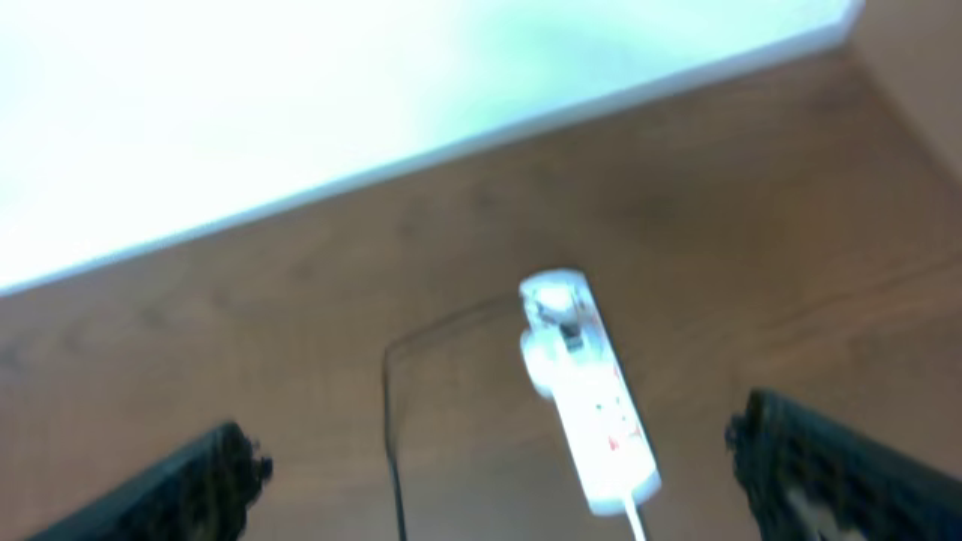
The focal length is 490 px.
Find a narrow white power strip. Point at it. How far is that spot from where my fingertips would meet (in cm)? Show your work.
Where the fingertips would meet: pixel (475, 447), depth ~ 9.5 cm
Narrow white power strip: pixel (565, 346), depth ~ 43.1 cm
Forward = object depth - fingertip depth = 43.1 - 9.5 = 33.6 cm
Right of the fingertips ~ 7.9 cm
Down from the fingertips ~ 3.4 cm
Straight-line distance = sqrt(forward**2 + right**2 + down**2) = sqrt(33.6**2 + 7.9**2 + 3.4**2) = 34.7 cm
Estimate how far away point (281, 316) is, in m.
0.56
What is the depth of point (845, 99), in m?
0.55
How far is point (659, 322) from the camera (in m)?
0.48
